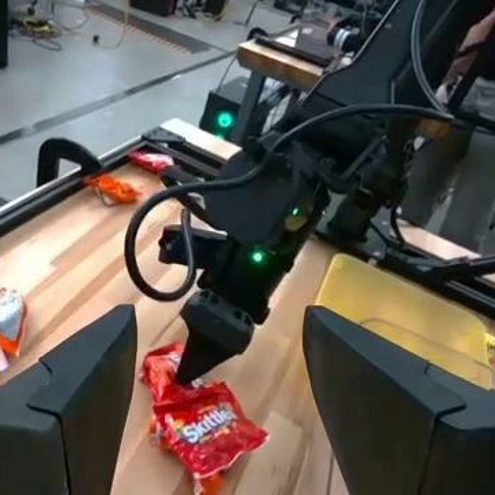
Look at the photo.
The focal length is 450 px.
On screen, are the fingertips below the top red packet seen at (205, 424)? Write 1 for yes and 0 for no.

0.

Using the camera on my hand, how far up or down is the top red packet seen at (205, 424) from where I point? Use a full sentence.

The vertical component of the top red packet seen at (205, 424)'s offset from the gripper axis, in the wrist image, is 8.1 in down.

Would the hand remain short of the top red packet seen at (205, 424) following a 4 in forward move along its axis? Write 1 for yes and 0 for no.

1

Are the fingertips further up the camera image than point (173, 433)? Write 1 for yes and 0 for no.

1.

